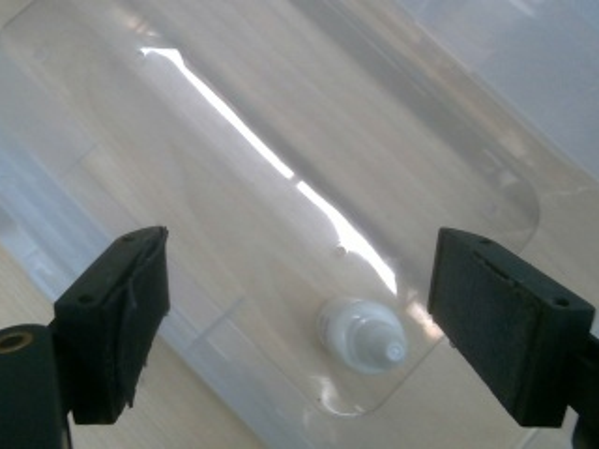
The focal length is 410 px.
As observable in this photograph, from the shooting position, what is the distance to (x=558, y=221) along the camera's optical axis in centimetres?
24.1

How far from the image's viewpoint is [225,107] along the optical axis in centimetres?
23.0

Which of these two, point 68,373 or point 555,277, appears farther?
point 555,277

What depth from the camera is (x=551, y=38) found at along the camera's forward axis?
25.5 centimetres

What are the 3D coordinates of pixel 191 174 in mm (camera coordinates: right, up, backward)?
(-61, 28, -223)

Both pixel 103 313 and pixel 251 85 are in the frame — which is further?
pixel 251 85

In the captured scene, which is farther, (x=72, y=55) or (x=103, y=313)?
(x=72, y=55)

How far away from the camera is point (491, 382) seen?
84 millimetres

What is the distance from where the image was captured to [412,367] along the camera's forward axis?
22.3 cm

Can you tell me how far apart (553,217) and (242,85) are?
191 mm

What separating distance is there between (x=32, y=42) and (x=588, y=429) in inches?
11.44

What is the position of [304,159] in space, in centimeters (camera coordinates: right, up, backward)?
(0.2, 3.6, -23.1)

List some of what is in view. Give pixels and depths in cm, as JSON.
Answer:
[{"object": "small white bottle", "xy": [365, 341], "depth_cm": 22.1}]

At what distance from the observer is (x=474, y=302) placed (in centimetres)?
9.0

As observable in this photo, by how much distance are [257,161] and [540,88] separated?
171 millimetres

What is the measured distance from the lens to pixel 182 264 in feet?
0.712

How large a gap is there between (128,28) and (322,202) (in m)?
0.153

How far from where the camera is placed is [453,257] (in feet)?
0.319
